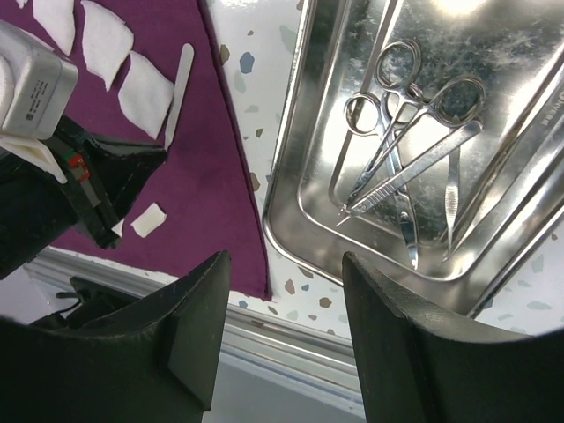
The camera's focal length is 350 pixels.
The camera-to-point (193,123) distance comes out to 12.0 inches.
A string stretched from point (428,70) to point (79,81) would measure 13.0 inches.
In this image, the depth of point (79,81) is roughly 13.6 inches.
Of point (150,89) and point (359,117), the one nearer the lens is point (359,117).
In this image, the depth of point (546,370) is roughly 1.4 inches.
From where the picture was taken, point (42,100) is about 6.6 inches away.
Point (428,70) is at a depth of 7.9 inches.
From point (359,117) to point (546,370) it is 8.5 inches.
